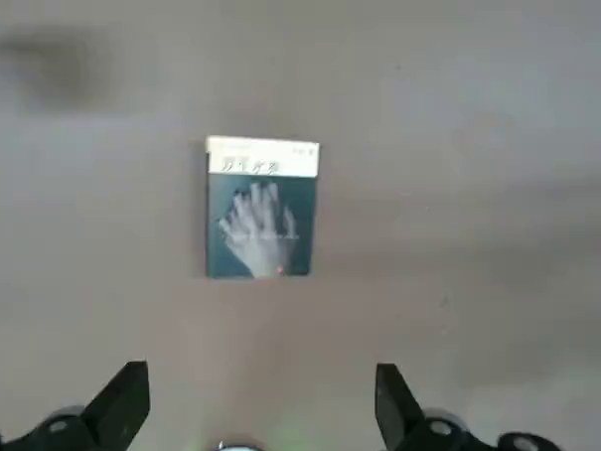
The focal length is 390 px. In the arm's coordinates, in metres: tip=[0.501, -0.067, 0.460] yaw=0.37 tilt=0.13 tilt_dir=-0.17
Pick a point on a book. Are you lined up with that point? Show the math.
Book: pixel (261, 209)
Going straight down, the gripper lands at: (250, 221)
Error right in the picture ≈ 0.017 m
Error up in the picture ≈ 0.018 m
Picture right, in the arm's axes = (cos(yaw), sin(yaw)) = (cos(0.37), sin(0.37)) = (0.932, 0.362)
Picture up, in the arm's axes = (-sin(yaw), cos(yaw)) = (-0.362, 0.932)
Move = error right × picture right + error up × picture up = 0.017 × (0.932, 0.362) + 0.018 × (-0.362, 0.932) = (0.009, 0.023) m
New position = tip + move = (0.501, -0.067) + (0.009, 0.023) = (0.510, -0.044) m
Length of the move = √(0.009² + 0.023²) = 0.025 m
Lined up (within 0.02 m)? 0.025 ≥ 0.02, so no
